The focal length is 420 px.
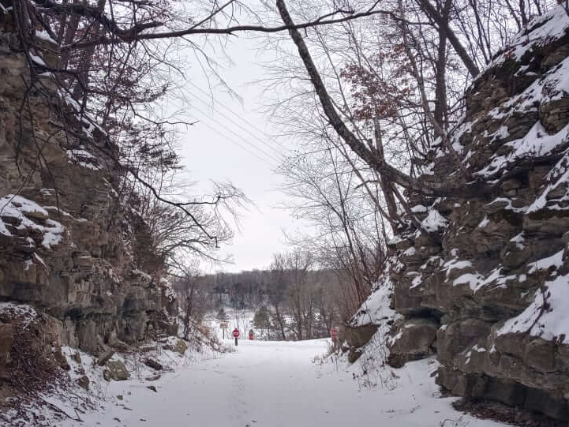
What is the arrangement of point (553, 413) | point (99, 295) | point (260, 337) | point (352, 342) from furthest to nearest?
point (260, 337) → point (352, 342) → point (99, 295) → point (553, 413)

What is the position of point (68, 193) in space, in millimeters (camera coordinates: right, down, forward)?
(-4317, -387, 7945)

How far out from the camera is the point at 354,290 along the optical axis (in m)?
20.7

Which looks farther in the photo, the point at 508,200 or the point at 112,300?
the point at 112,300

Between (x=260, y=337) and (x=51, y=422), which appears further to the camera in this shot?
(x=260, y=337)

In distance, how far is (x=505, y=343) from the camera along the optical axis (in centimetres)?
471

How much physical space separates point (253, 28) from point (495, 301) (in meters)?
4.31

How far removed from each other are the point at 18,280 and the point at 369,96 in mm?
9187

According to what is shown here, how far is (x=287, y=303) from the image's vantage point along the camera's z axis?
1877 inches

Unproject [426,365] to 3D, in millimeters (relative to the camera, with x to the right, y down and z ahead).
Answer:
(2423, 2636, 7330)

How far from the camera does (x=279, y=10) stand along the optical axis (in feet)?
19.5

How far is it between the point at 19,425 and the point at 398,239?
8247mm

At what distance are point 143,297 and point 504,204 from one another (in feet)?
29.7

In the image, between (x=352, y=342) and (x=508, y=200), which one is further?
(x=352, y=342)

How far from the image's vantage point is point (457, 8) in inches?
417

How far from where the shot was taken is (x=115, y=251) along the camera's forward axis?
9.84m

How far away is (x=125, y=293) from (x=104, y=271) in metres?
1.59

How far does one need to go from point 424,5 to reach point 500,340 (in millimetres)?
7102

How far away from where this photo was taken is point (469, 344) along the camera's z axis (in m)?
5.79

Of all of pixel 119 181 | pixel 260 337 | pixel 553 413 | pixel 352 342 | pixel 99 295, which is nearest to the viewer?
pixel 553 413

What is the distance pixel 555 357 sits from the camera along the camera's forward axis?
4114 mm

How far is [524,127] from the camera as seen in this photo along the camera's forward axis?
6.13 metres

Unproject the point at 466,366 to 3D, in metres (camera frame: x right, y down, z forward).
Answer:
(2.26, 1.94, 5.38)
